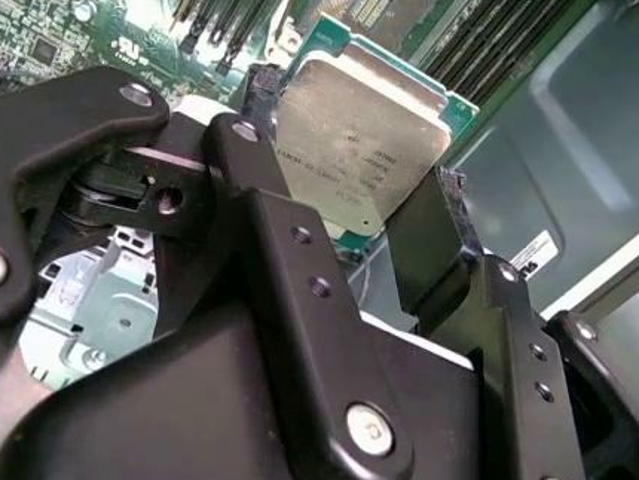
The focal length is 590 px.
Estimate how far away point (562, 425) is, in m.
0.085
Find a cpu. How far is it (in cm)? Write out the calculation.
Location: (360, 158)
Edges: (282, 86), (422, 177)
Apparent span = √((422 − 282)² + (177 − 86)²) = 167 px
Real span ≈ 4.3 cm
Depth = focal length × real span ÷ apparent span = 590 × 4.3 ÷ 167 = 15.2 cm
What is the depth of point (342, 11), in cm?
29.1
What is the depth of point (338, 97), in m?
0.138
